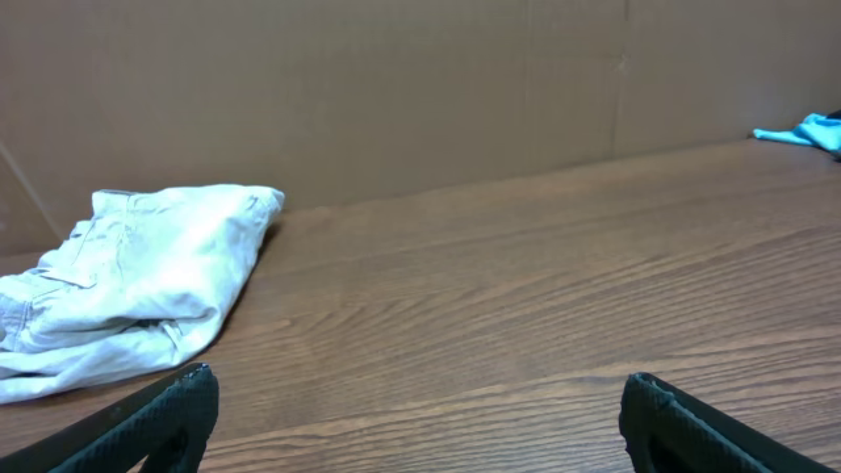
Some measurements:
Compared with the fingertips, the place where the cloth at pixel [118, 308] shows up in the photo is higher.
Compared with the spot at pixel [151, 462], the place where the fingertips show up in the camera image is higher.
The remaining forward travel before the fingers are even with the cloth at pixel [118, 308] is 8.7 inches.
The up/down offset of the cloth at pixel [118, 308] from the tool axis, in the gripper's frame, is 5.4 inches down.
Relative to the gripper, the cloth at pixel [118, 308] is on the left.
